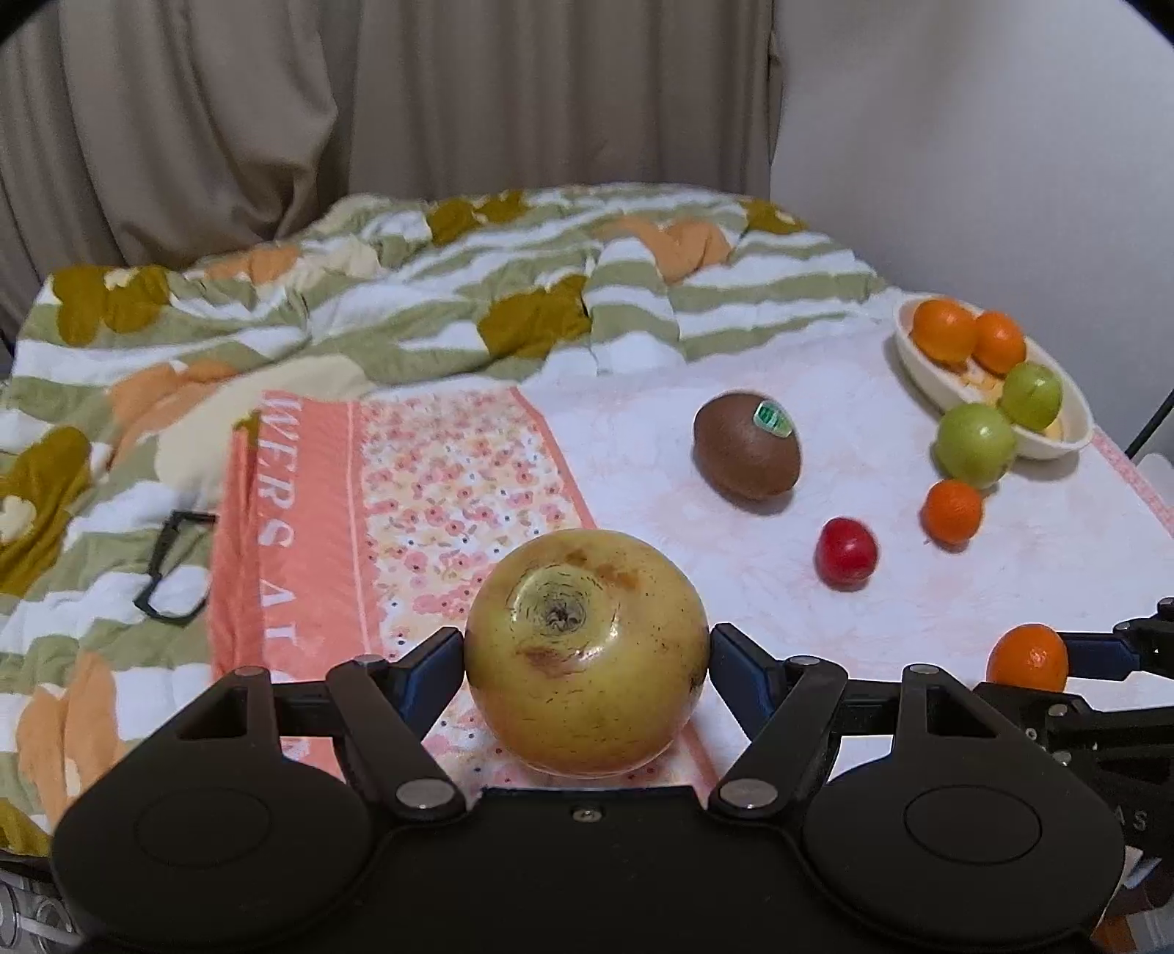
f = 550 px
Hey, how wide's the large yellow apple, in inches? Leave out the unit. 2.4
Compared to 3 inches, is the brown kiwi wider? no
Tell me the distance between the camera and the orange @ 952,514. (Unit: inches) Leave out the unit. 9.6
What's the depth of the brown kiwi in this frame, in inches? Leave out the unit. 10.1
